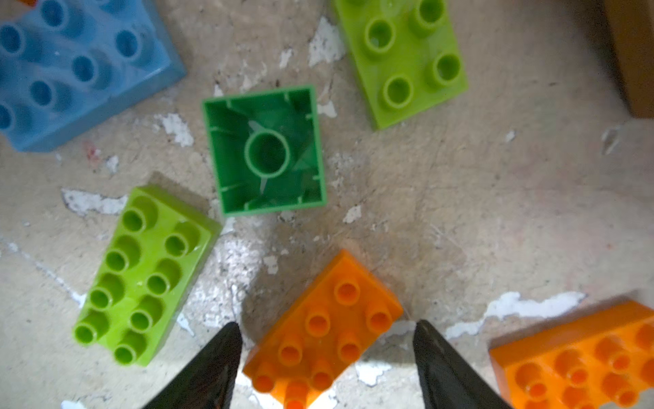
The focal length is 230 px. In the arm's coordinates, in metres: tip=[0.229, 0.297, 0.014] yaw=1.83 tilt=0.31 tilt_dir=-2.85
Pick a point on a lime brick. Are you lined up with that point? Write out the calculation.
Lime brick: pixel (148, 276)
Going straight down, the gripper lands at: (326, 335)
Error right in the image ≈ -0.063 m
Error up in the image ≈ 0.028 m
Image right, in the arm's axes = (cos(yaw), sin(yaw)) = (cos(1.83), sin(1.83)) = (-0.256, 0.967)
Image up, in the arm's axes = (-sin(yaw), cos(yaw)) = (-0.967, -0.256)
Move = error right × image right + error up × image up = -0.063 × (-0.256, 0.967) + 0.028 × (-0.967, -0.256) = (-0.011, -0.068) m
New position = tip + move = (0.229, 0.297) + (-0.011, -0.068) = (0.218, 0.229) m
Length of the move = √((-0.011)² + (-0.068)²) = 0.069 m
Lined up (within 0.02 m)? 0.069 ≥ 0.02, so no
